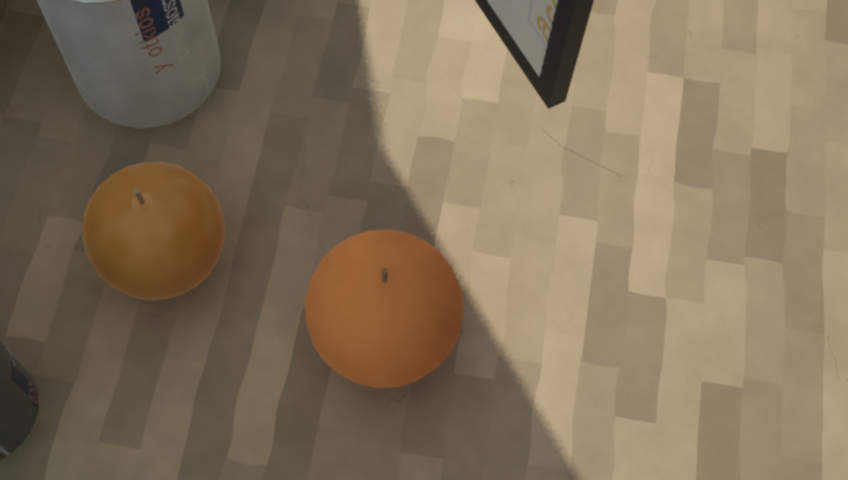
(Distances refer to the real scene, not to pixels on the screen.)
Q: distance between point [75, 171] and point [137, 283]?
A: 0.097 meters
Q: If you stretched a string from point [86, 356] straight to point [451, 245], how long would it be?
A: 0.178 meters
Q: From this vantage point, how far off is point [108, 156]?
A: 0.543 meters
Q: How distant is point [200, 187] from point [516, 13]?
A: 0.165 meters
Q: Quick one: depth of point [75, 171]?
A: 0.539 meters
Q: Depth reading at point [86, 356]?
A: 0.499 meters
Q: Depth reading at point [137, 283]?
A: 0.474 meters
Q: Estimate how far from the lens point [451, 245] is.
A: 0.529 meters
